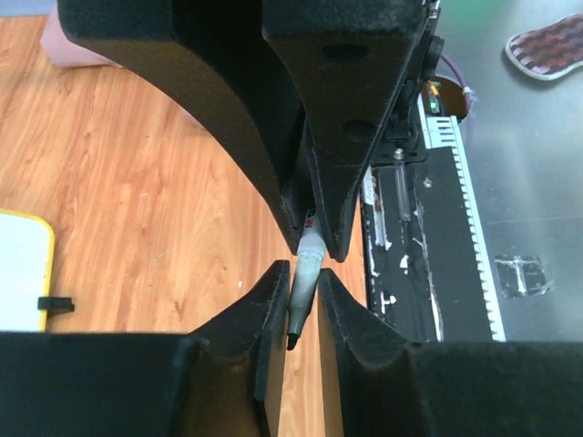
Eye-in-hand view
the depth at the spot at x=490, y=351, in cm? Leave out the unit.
3.3
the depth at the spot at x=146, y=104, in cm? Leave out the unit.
56.7
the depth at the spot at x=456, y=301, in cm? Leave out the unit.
40.4
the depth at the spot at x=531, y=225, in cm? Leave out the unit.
43.5
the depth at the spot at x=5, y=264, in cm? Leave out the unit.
40.6
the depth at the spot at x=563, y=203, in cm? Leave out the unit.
44.3
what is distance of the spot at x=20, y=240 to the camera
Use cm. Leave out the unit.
42.6
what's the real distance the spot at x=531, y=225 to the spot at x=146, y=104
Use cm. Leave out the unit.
52.6
